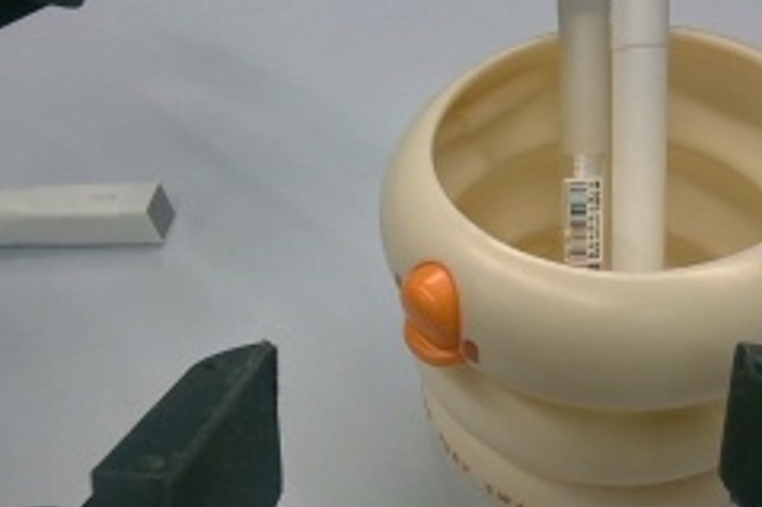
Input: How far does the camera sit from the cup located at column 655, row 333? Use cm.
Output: Roughly 11.6 centimeters.
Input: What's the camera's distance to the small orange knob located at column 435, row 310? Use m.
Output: It's about 0.129 meters away.
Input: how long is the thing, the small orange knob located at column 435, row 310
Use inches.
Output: My estimate is 0.8 inches.
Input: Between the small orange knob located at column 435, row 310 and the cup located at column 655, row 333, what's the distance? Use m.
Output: My estimate is 0.039 meters.
